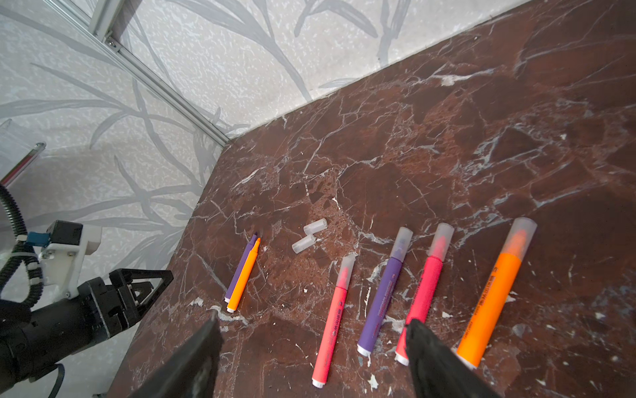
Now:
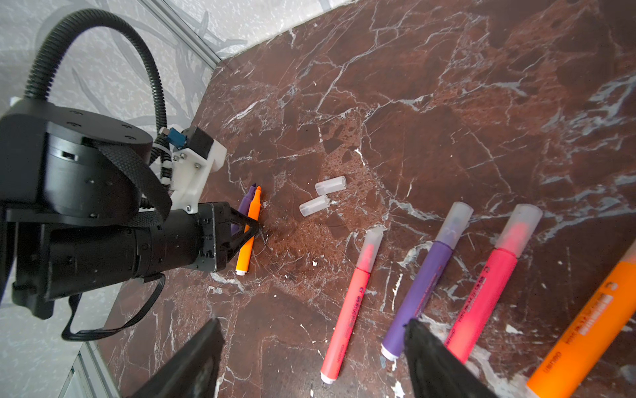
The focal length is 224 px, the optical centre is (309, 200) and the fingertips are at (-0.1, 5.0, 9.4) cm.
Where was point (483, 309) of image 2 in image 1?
[422, 303]
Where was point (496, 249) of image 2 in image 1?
[428, 257]
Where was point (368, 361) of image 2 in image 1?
[349, 363]
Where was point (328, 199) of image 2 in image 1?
[314, 238]
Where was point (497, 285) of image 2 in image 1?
[430, 283]
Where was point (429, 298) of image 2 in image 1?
[389, 302]
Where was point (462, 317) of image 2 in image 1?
[410, 312]
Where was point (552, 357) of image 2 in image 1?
[468, 327]
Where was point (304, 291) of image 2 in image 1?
[298, 314]
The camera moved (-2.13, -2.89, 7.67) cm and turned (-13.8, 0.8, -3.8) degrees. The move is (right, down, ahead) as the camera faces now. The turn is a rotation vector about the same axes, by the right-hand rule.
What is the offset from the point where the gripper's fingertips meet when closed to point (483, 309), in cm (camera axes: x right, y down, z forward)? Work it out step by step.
In image 1: (422, 303)
Lens distortion: small
Without the rotation = (422, 303) rotated by (13.8, -0.8, 3.8) degrees = (405, 249)
Shift in x = 405 − 483 = -78 px
Pixels from centre = 405 − 309 = 96 px
Depth = (focal length × move right − pixels from centre × move ahead) ÷ shift = (224 × (-2.13) − 96 × 7.67) ÷ (-78) = (-477.12 − 736.32) ÷ (-78) = -1213.44 ÷ (-78) = 15.6 cm
Right of the camera ≈ 12.2 cm
Down from the camera ≈ 7.0 cm
From the fingertips = (right, down, depth) − fingertips = (12.2, 7.0, 15.6) − (-0.1, 5.0, 9.4) = (12.3, 2.0, 6.2) cm
Between the fingers? no
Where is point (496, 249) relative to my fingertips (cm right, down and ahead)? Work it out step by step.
In image 1: (428, 257)
Lens distortion: small
Without the rotation = (428, 257) rotated by (13.8, -0.8, 3.8) degrees = (418, 209)
Shift in x = 418 − 496 = -78 px
Pixels from centre = 418 − 309 = 109 px
Depth = (focal length × move right − pixels from centre × move ahead) ÷ shift = (224 × (-2.13) − 109 × 7.67) ÷ (-78) = (-477.12 − 836.03) ÷ (-78) = -1313.15 ÷ (-78) = 16.8 cm
Right of the camera ≈ 14.1 cm
Down from the camera ≈ 3.4 cm
From the fingertips = (right, down, depth) − fingertips = (14.1, 3.4, 16.8) − (-0.1, 5.0, 9.4) = (14.2, -1.6, 7.4) cm
Between the fingers? no
